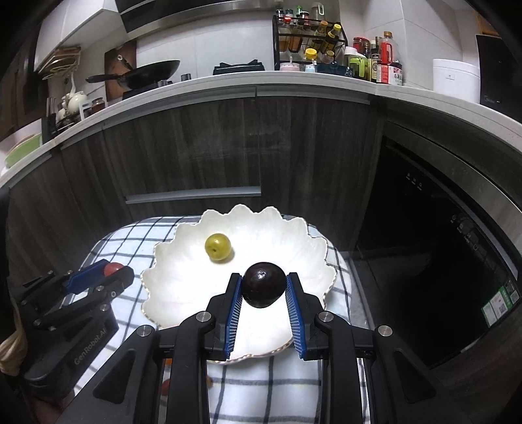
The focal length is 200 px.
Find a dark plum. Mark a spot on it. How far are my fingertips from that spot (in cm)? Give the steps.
Where the fingertips would meet: pixel (264, 281), depth ~ 12.9 cm
Dark plum: pixel (263, 283), depth ~ 10.7 cm
Ahead = object depth - fingertip depth = 10.7 - 12.9 = -2.2 cm
Right of the fingertips ~ -0.1 cm
Down from the fingertips ~ -0.5 cm
Total distance = sqrt(ahead**2 + right**2 + down**2) = sqrt((-2.2)**2 + (-0.1)**2 + (-0.5)**2) = 2.3 cm
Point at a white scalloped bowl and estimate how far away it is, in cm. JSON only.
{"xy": [182, 280], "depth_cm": 31.9}
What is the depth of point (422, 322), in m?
0.350
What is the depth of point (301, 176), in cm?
66.3
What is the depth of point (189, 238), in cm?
35.9
